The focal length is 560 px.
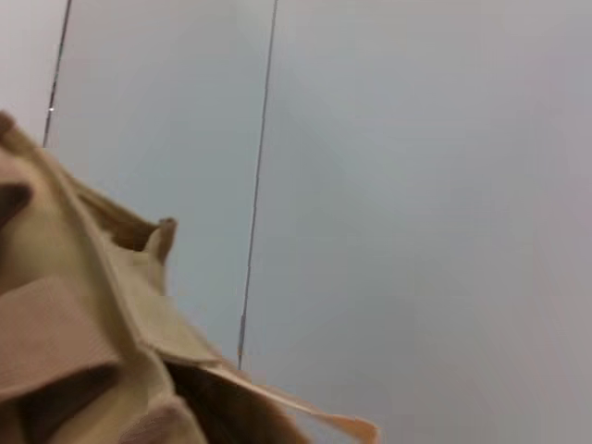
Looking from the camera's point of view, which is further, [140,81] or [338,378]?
[140,81]

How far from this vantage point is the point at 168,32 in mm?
790

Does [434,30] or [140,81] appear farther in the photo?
[140,81]

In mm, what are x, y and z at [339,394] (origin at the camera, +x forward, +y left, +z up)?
(578, -38, -176)

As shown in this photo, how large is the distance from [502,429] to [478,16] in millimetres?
396

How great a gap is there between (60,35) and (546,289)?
80.2 centimetres

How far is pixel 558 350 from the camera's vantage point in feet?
1.592

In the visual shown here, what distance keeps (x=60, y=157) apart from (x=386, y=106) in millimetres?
524

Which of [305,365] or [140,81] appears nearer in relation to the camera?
[305,365]

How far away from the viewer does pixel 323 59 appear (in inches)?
25.79

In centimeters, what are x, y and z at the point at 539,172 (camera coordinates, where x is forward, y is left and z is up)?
(51.6, -21.7, 4.6)

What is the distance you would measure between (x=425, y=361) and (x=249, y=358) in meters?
0.204

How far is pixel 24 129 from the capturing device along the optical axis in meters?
0.852

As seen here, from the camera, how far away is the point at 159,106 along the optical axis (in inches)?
30.53

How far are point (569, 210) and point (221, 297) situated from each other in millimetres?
386

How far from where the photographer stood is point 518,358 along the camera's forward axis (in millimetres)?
500

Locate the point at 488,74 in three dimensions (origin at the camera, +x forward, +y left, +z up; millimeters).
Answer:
(553, -183, 146)

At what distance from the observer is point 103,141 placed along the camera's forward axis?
0.820 metres

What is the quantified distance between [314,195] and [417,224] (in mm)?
127

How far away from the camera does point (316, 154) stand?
639 mm

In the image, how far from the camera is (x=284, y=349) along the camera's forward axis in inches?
24.30
